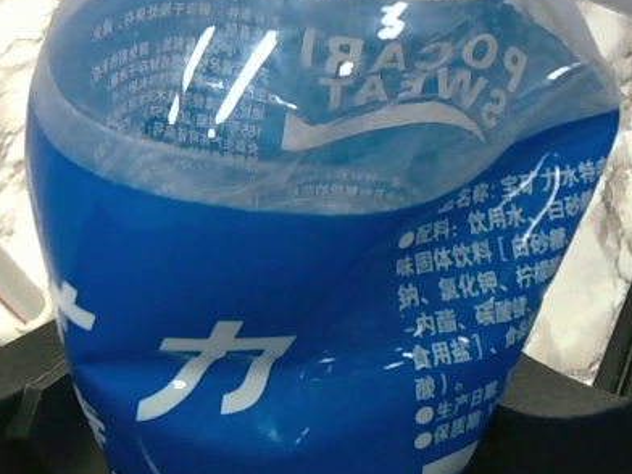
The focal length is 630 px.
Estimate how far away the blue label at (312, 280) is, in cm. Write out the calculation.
Real span ~ 5.4 cm
Edge pixels: (47, 257), (538, 301)
Apparent span = sqrt((538 - 47)**2 + (301 - 257)**2) = 493 px
Distance from the camera = focal length * real span / apparent span = 630 * 5.4 / 493 = 6.9 cm
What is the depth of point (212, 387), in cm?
6.4
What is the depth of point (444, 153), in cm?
7.0
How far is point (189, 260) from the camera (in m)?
0.063
